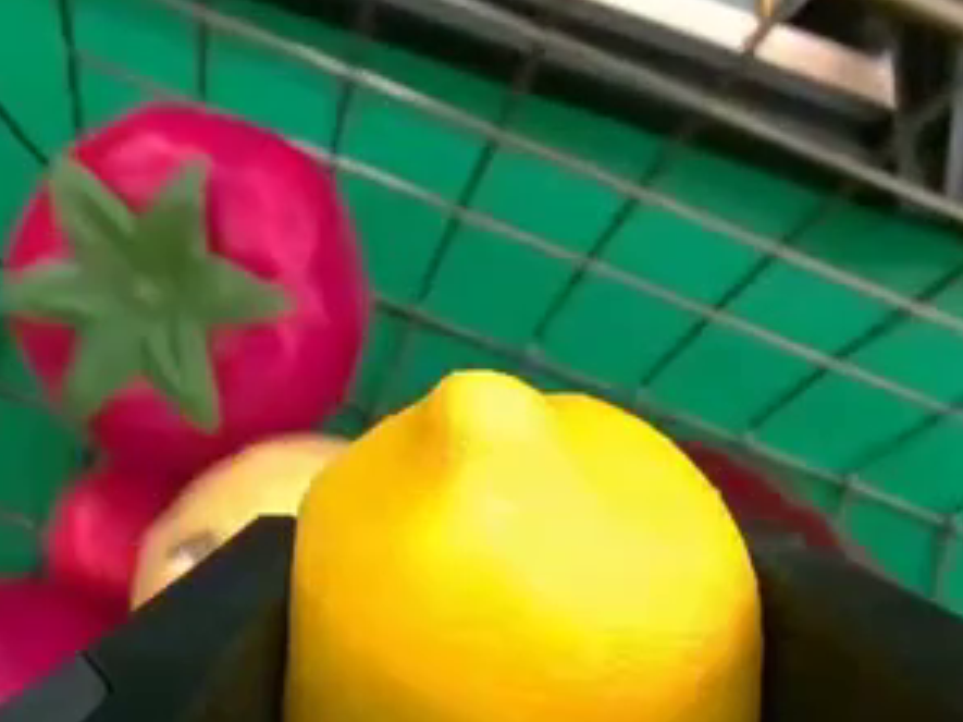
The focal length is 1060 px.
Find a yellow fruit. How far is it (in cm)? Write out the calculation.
Location: (523, 615)
Opposite edges: (288, 681), (758, 681)
Apparent span = 758 - 288 = 470 px
Physical span ≈ 3.9 cm
Depth = focal length · physical span / apparent span = 1060 · 3.9 / 470 = 8.8 cm
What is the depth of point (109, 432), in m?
0.188
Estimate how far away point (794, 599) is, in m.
0.087
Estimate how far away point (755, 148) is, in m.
0.263
